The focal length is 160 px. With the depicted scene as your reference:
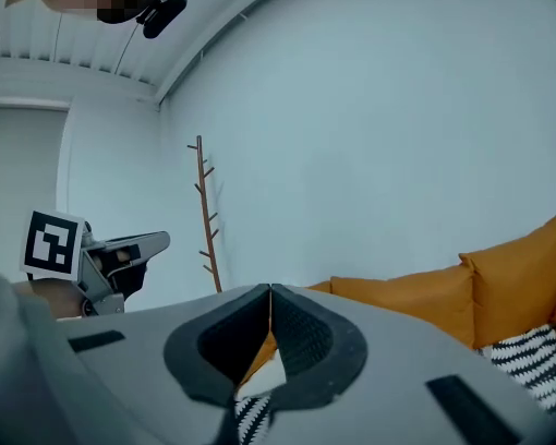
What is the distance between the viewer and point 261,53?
2.436ft

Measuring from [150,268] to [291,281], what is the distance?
1.246 m

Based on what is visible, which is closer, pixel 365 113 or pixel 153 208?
pixel 365 113

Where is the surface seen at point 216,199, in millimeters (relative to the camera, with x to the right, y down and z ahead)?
(-436, -161, 1109)

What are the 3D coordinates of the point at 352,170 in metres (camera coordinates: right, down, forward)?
(0.323, -0.215, 0.651)

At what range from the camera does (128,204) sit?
3.747ft

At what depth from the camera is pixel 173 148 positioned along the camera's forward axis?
4.338ft

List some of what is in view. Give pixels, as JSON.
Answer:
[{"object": "cushions", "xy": [433, 293]}]

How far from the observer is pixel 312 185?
0.754 m

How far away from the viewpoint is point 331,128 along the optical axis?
656 mm

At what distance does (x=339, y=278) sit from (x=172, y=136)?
71.39 inches

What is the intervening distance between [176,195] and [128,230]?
541 millimetres

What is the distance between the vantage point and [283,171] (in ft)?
2.674

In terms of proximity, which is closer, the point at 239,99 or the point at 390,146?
the point at 390,146

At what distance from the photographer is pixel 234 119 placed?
925 mm

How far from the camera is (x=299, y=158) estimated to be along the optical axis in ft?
2.503

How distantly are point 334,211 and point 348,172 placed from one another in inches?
7.06

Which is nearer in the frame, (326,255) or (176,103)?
(326,255)
